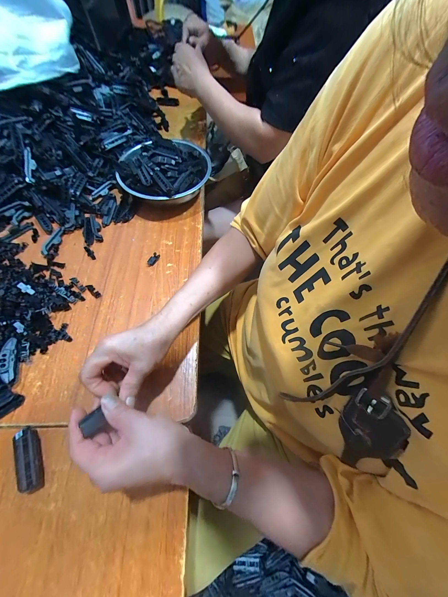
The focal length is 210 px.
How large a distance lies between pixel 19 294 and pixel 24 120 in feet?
1.264

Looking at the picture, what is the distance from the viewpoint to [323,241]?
20.8 centimetres

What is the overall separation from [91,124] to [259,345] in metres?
0.664

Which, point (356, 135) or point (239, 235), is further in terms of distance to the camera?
point (239, 235)

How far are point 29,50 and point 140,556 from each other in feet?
2.946

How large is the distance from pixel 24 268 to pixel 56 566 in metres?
0.444

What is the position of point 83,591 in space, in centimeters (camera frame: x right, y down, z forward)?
(-15.8, 32.9, 24.0)

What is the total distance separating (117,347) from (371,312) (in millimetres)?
271

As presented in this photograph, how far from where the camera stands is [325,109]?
0.611 feet

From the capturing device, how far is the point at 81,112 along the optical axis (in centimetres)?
51.9

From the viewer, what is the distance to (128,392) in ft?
0.869

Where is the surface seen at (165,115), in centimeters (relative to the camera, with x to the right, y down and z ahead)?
(-18.5, -57.8, 67.3)

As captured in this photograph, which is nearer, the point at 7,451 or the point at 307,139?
the point at 307,139

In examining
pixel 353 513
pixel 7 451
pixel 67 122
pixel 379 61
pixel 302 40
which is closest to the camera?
pixel 379 61

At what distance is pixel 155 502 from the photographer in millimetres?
277

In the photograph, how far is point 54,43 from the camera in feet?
1.579

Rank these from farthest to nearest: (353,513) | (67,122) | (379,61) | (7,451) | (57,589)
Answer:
1. (67,122)
2. (7,451)
3. (57,589)
4. (353,513)
5. (379,61)

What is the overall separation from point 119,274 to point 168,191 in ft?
0.629

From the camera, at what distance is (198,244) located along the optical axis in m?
0.454

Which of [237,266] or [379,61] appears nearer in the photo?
[379,61]

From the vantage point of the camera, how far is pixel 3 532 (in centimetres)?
25.6

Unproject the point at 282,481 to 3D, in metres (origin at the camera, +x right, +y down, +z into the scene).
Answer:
(0.064, 0.200, 0.233)

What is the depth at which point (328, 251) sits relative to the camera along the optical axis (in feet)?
0.677
